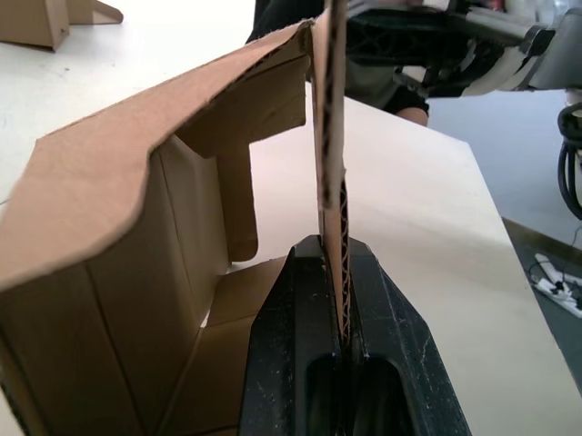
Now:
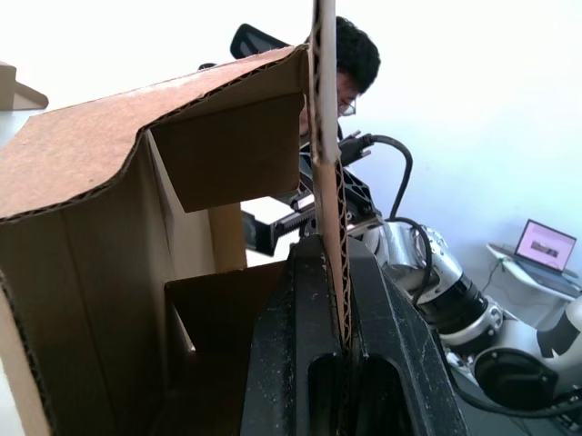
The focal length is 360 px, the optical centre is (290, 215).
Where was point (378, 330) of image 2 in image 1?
on the gripper
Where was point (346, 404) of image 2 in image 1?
on the gripper
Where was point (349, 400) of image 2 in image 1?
on the gripper
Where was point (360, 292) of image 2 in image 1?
on the gripper
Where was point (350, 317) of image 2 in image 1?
on the gripper
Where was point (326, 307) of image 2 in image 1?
on the gripper
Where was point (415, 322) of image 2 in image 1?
on the gripper
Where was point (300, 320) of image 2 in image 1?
on the gripper
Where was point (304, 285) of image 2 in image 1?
on the gripper
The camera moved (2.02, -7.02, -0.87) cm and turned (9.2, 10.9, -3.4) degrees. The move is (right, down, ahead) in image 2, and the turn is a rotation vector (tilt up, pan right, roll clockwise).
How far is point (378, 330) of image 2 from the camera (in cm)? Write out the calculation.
Same point in image 1: it moves with the camera, so can't triangulate
Estimated depth ≈ 6.0 cm
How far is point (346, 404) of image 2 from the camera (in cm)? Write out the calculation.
Same point in image 1: it moves with the camera, so can't triangulate
Estimated depth ≈ 6.3 cm
